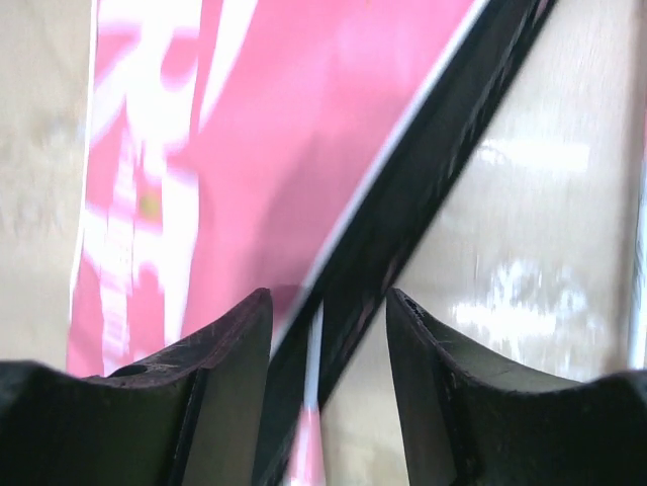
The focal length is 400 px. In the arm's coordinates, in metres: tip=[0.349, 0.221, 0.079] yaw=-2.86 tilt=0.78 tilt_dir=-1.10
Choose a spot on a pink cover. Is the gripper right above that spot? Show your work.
Pink cover: pixel (246, 118)
Spot straight below the gripper: (350, 271)
Offset right in the picture ≈ -0.053 m
Offset up in the picture ≈ 0.077 m
Picture right, in the arm's axes = (cos(yaw), sin(yaw)) = (cos(-2.86), sin(-2.86)) = (-0.961, -0.278)
Picture up, in the arm's axes = (-sin(yaw), cos(yaw)) = (0.278, -0.961)
Move = offset right · picture right + offset up · picture up = -0.053 · (-0.961, -0.278) + 0.077 · (0.278, -0.961) = (0.072, -0.059) m
Goal = tip + move = (0.349, 0.221) + (0.072, -0.059) = (0.421, 0.162) m
Distance to move = √(0.072² + (-0.059)²) = 0.093 m
Lined up (within 0.02 m)? 0.093 ≥ 0.02, so no
